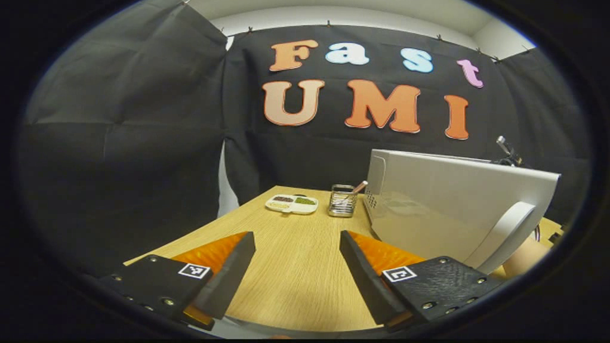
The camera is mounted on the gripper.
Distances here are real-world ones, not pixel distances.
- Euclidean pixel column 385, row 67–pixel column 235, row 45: 97.4 cm.
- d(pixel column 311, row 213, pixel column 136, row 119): 78.2 cm.
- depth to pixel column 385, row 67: 82.7 cm.
